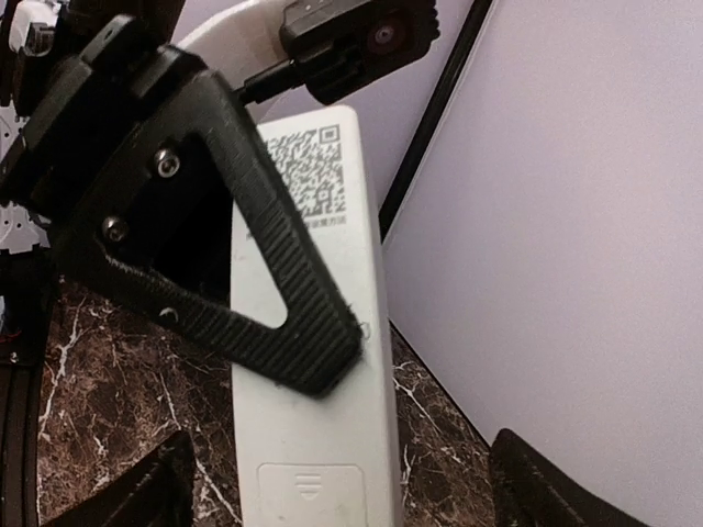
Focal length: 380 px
depth check: the surface at (26, 383) vs the surface at (452, 18), which is farther the surface at (452, 18)
I'm wondering how far the surface at (105, 91) is from the surface at (457, 447). In mm, please. approx. 689 millimeters
Depth estimate for the surface at (399, 315), please. In mm, please. approx. 894 millimeters
Depth order question: does the surface at (457, 447) come after the surface at (105, 91) going away from the camera? yes
Please determine how far apart the surface at (399, 315) and the surface at (26, 383) are. In mm, please. approx. 772 millimeters
Which is nearest the camera out of the surface at (77, 234) and the surface at (422, 343)? the surface at (77, 234)
If you measured straight from the surface at (452, 18) to the surface at (77, 234) with a ruler, what would you get, in mm? approx. 911 millimeters
